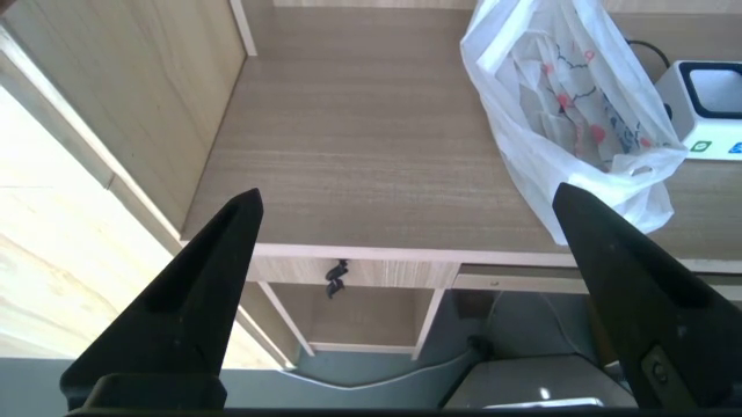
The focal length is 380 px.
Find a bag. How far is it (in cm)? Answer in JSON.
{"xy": [581, 125], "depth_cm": 50.0}
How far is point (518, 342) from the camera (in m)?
1.06
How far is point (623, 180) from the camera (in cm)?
33.8
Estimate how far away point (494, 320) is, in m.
1.09
